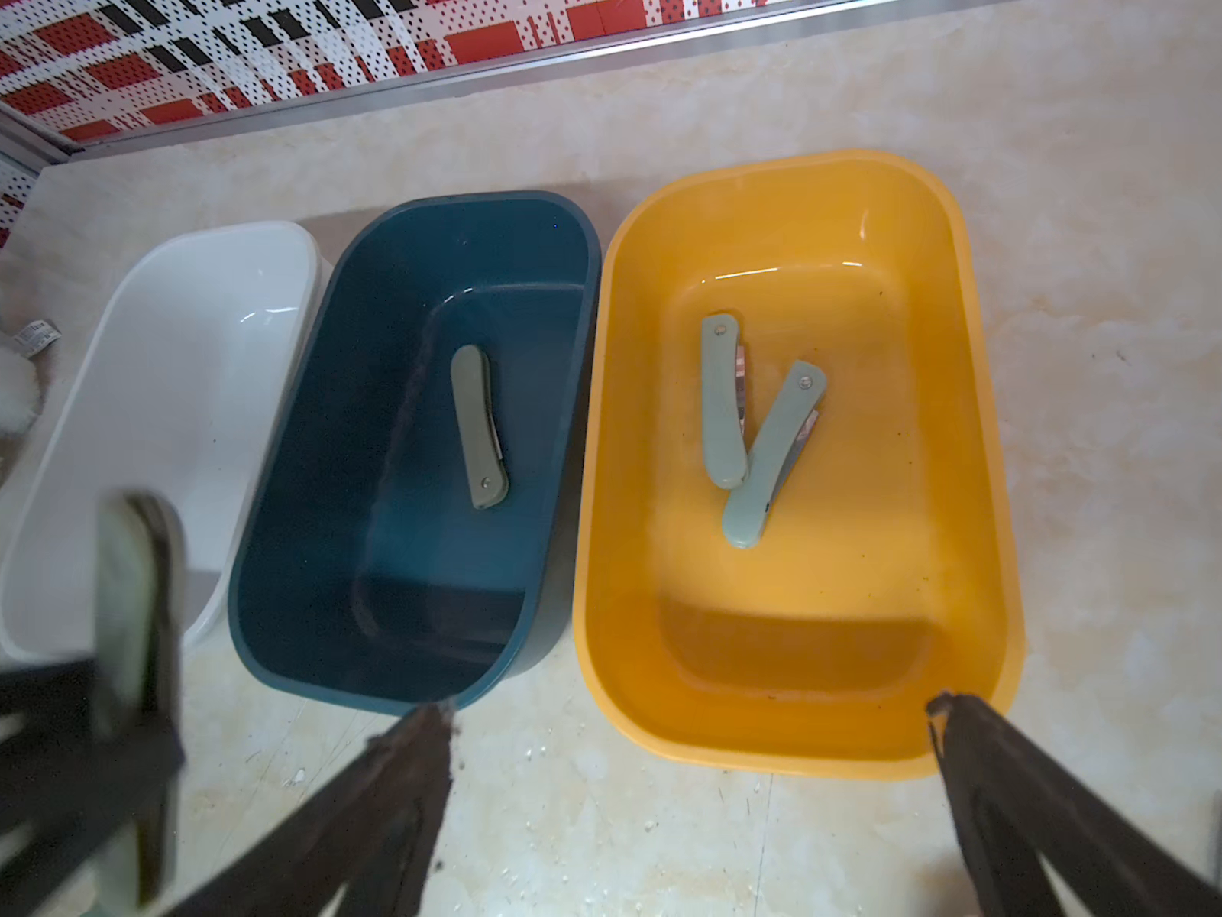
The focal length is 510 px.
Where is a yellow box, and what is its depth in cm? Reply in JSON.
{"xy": [774, 657], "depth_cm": 24.7}
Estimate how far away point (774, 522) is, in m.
0.265
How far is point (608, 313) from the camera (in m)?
0.248
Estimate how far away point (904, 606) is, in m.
0.241
